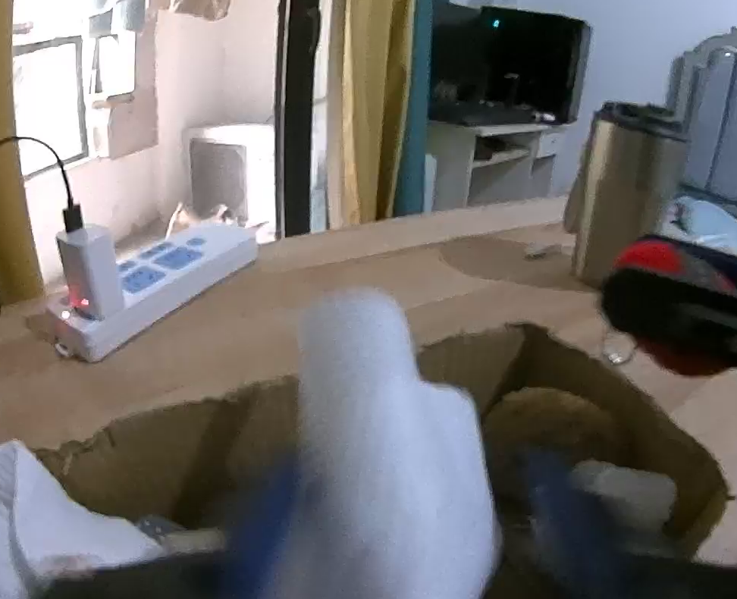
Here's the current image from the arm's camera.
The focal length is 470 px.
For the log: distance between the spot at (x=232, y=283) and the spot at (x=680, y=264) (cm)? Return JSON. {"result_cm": 33.4}
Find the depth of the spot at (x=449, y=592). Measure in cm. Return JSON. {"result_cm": 9.6}
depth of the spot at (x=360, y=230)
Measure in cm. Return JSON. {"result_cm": 47.8}
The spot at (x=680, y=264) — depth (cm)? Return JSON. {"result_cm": 11.4}
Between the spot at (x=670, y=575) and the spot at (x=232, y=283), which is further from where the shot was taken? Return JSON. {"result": "spot at (x=232, y=283)"}
